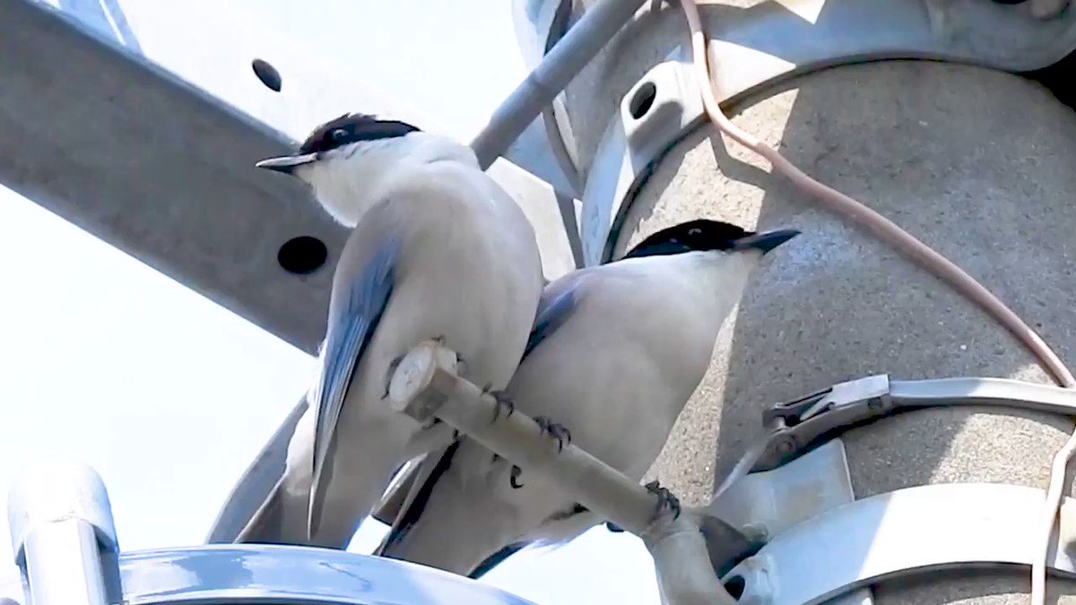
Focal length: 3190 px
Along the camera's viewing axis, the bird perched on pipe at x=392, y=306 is 1.27 metres out.
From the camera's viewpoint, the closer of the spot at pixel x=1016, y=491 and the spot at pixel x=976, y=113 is the spot at pixel x=1016, y=491.
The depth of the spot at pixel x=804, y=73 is 1.33 metres.
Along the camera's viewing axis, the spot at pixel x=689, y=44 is 1.37 metres out.
